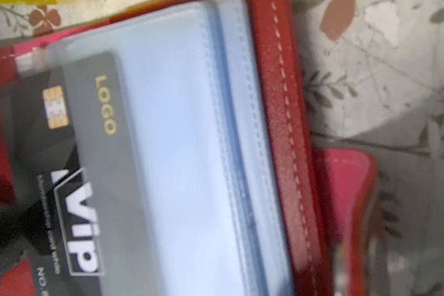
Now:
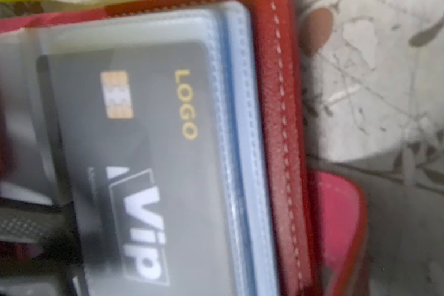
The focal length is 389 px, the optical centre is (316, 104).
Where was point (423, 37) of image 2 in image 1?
[443, 13]
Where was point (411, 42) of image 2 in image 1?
[432, 19]
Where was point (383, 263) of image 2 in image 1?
[412, 240]
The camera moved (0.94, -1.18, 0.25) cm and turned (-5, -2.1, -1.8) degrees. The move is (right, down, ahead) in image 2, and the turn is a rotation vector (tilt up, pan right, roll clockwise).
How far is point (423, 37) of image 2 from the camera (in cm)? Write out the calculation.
In image 1: (443, 13)
Lens distortion: small, but non-square pixels can throw off triangulation
Estimated depth ≈ 7.7 cm
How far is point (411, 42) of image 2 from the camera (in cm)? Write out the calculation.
In image 1: (432, 19)
Lens distortion: small, but non-square pixels can throw off triangulation
Estimated depth ≈ 7.8 cm
